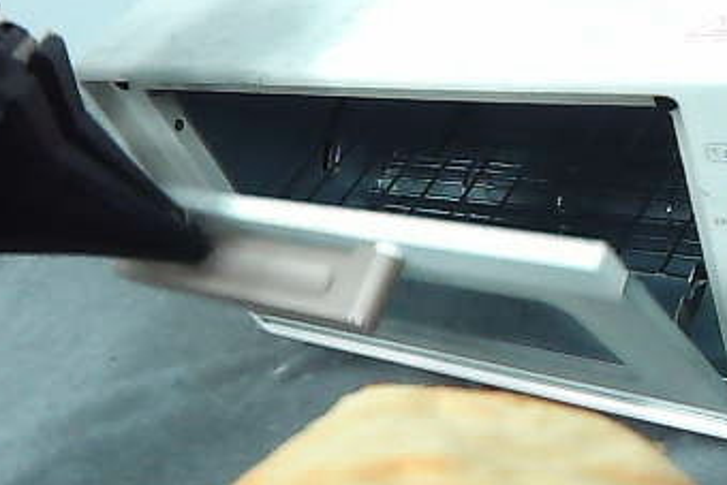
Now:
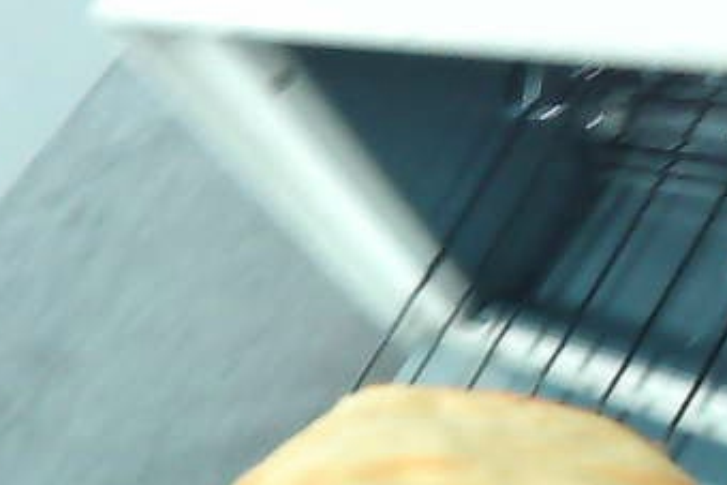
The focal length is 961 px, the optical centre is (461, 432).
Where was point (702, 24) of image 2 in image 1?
[383, 73]
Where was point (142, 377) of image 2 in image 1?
[36, 371]
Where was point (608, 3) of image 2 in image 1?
[348, 66]
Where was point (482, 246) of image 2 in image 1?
hidden
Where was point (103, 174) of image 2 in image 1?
out of view
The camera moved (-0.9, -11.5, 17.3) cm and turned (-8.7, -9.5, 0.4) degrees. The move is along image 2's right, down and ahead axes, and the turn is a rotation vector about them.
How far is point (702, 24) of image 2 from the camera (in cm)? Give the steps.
In image 1: (383, 73)
Lens distortion: small
With the camera's turn undone = (383, 73) rotated by (8.7, 9.5, -0.4) degrees = (540, -105)
Shift in x = 540 - 702 = -162 px
Pixels from centre = 540 - 461 = 79 px
Depth = (focal length · move right - pixels from centre · move ahead) / shift = (961 · (-0.9) - 79 · 17.3) / (-162) = (-864.9 - 1366.7) / (-162) = -2231.6 / (-162) = 13.8 cm
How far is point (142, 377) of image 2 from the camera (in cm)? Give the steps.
In image 1: (36, 371)
Lens distortion: small
With the camera's turn undone = (36, 371) rotated by (8.7, 9.5, -0.4) degrees = (208, 232)
Shift in y = 232 - 377 = -145 px
Pixels from centre = 232 - 432 = -200 px
Depth = (focal length · move down - pixels from centre · move ahead) / shift = (961 · (-11.5) - (-200) · 17.3) / (-145) = (-11051.5 - (-3460)) / (-145) = -7591.5 / (-145) = 52.4 cm
